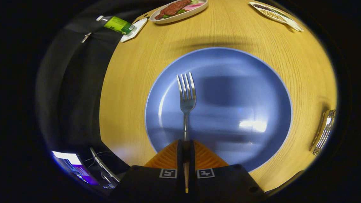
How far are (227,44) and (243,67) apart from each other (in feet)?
0.198

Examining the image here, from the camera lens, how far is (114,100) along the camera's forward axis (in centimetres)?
27.9

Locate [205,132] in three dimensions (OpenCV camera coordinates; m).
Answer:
(0.035, 0.051, 0.139)

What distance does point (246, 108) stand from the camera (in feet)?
0.382

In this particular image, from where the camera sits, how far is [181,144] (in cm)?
12.7

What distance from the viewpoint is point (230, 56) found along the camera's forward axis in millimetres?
126

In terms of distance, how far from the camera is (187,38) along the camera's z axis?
18.2 centimetres

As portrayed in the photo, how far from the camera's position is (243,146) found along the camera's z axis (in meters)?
0.110

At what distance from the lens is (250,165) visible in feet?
0.288

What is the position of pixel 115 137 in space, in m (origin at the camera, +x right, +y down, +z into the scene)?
(-0.207, 0.130, 0.268)

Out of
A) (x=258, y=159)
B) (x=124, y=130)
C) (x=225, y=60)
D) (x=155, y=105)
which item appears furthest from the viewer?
(x=124, y=130)

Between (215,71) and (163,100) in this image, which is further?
(163,100)

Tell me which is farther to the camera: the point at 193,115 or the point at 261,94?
the point at 193,115

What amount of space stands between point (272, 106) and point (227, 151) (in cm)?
9.4

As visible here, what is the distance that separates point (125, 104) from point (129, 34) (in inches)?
14.01

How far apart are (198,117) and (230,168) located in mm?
96

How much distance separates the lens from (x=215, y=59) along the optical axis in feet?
0.456

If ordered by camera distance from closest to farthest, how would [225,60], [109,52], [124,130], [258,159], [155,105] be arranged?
[258,159], [225,60], [155,105], [124,130], [109,52]

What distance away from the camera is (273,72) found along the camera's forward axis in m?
0.086

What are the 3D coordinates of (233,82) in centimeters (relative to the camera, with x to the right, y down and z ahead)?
(7.3, -3.0, 12.9)

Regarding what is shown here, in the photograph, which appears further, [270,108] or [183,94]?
[183,94]

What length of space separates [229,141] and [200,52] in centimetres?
15.2

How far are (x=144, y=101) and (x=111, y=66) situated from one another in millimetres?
308
